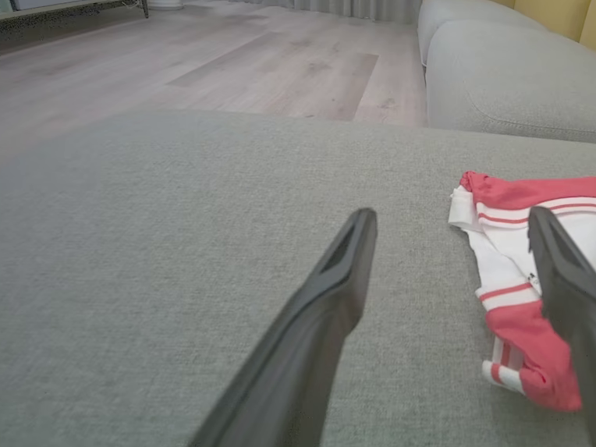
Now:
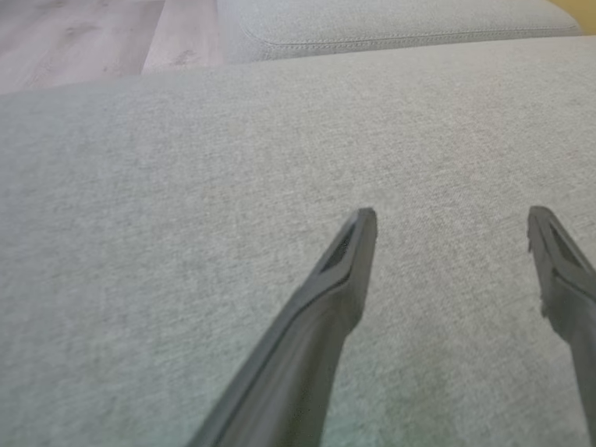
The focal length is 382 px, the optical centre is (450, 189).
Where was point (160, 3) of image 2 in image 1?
[374, 57]
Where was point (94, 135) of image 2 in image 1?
[441, 166]
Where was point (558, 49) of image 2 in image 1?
out of view
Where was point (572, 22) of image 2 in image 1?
out of view
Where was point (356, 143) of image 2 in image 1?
hidden
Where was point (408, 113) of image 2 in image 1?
out of view
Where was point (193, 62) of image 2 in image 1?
[393, 107]
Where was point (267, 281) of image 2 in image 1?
hidden
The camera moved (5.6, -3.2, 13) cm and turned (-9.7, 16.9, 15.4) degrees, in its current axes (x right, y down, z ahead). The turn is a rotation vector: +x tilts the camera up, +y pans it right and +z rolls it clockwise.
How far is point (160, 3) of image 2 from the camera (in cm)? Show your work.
Same point in image 1: (374, 57)
Lens distortion: too large to triangulate
Estimated depth ≈ 167.0 cm
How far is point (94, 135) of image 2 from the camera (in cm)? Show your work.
Same point in image 1: (441, 166)
Lens distortion: too large to triangulate
Estimated depth ≈ 17.4 cm
